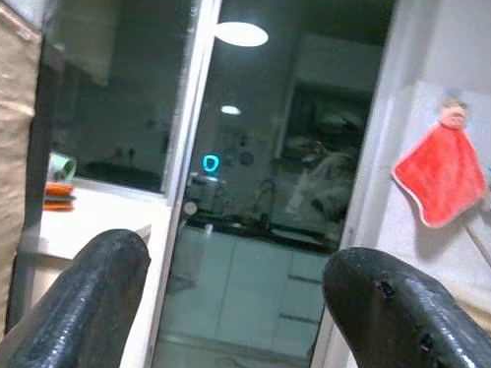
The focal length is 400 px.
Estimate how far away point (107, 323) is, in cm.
7.1
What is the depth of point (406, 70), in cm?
108.6
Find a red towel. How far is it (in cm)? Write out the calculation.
Location: (438, 172)
Edges: (419, 140), (466, 209)
Apparent size = √((466 - 419)² + (209 - 140)²) = 83 px
True size ≈ 20.8 cm
Depth = focal length · true size / apparent size = 400 · 20.8 / 83 = 100.2 cm
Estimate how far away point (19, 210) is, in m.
0.502
